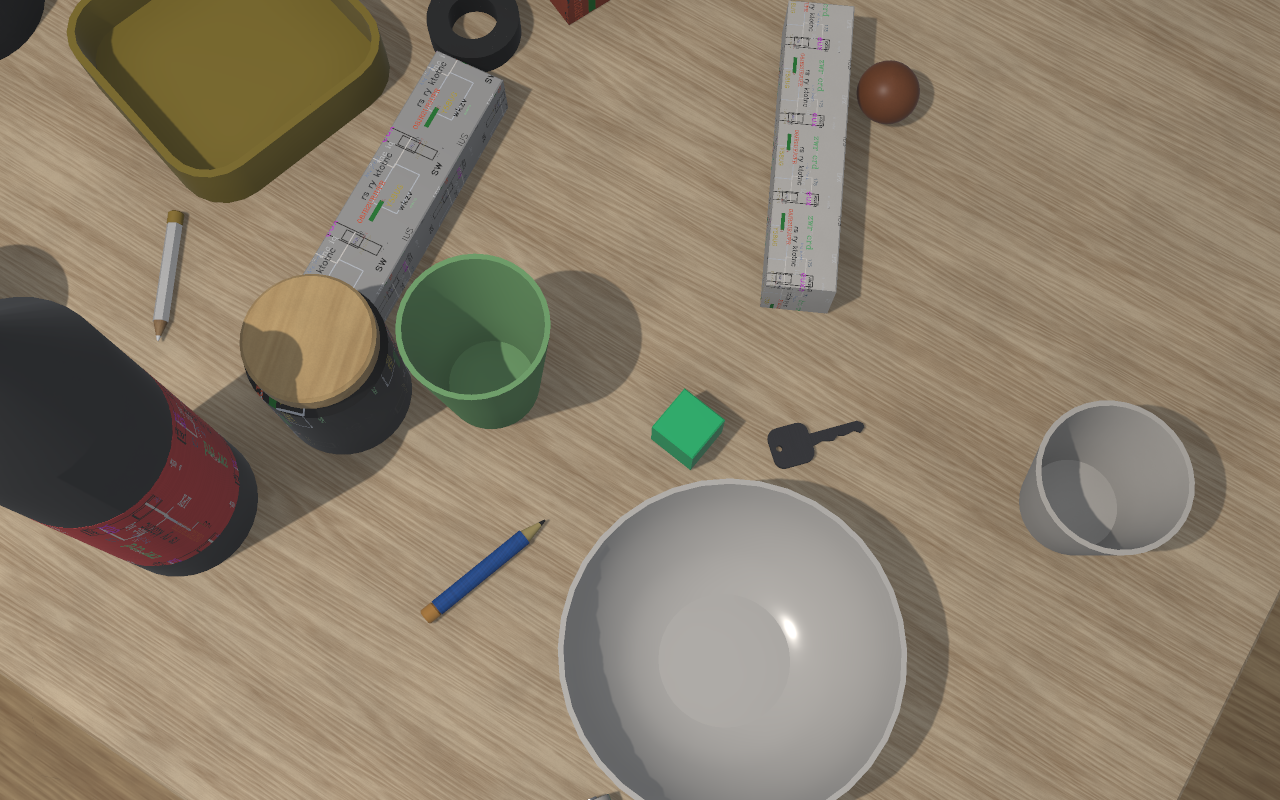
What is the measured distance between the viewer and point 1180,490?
2.388ft

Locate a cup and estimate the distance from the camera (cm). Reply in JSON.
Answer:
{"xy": [1107, 482], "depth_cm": 79.6}

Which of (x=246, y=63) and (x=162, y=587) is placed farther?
(x=246, y=63)

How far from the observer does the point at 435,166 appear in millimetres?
814

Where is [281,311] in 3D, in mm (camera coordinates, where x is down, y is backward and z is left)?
(-47, -710, 191)

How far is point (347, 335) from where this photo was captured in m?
0.707

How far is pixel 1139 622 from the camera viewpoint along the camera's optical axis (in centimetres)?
77.7

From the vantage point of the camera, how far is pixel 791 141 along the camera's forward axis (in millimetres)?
817

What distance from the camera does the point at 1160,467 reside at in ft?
2.449

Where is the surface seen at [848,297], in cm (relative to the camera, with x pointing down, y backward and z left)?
(-6.4, -83.2, -13.0)

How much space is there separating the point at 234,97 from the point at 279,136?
70 millimetres

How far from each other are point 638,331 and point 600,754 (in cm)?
26.3

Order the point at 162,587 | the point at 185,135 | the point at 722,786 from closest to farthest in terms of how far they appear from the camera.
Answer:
1. the point at 722,786
2. the point at 162,587
3. the point at 185,135

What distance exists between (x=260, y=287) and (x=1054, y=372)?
1.625ft

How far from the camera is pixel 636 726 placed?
29.18 inches

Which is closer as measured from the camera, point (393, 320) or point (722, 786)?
point (722, 786)

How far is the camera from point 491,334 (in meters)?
0.809

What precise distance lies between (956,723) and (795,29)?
0.434 metres
